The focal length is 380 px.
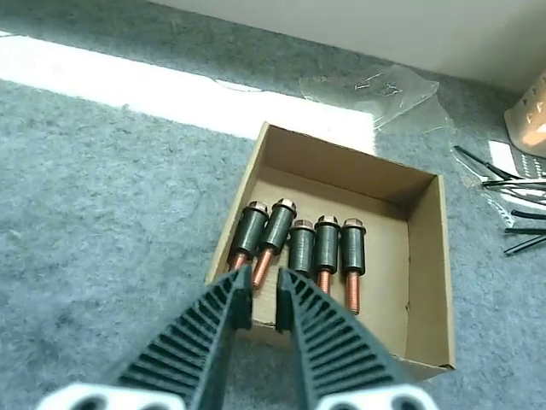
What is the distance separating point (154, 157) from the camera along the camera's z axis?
32.5cm

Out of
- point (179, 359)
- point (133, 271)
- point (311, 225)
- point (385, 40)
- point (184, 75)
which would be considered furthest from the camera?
point (385, 40)

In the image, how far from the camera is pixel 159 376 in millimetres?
83

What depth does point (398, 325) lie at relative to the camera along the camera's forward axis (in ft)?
0.936

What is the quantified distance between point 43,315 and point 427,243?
269mm

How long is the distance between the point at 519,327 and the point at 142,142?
0.344m

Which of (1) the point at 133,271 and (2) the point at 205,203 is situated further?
(2) the point at 205,203

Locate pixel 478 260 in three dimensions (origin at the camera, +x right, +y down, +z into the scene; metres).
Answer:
(0.169, 0.047, 0.335)

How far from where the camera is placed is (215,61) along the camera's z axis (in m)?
0.409

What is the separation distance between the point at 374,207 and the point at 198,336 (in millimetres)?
266

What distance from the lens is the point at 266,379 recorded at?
0.247 metres

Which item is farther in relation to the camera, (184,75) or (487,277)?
(184,75)

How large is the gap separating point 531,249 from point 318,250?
0.689ft

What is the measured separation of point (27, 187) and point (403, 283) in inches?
11.62

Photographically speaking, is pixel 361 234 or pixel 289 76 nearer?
pixel 361 234

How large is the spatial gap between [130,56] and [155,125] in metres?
0.096

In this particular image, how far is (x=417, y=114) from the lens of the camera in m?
0.403

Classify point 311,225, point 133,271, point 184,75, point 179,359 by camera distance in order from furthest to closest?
point 184,75
point 311,225
point 133,271
point 179,359

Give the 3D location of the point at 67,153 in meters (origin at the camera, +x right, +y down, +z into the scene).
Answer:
(-0.172, -0.042, 0.310)

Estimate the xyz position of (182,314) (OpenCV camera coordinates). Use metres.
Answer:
(-0.026, 0.028, 0.101)

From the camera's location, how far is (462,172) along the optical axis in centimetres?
39.2

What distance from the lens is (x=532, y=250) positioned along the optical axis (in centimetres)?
35.2

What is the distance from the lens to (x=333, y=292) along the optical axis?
288 millimetres
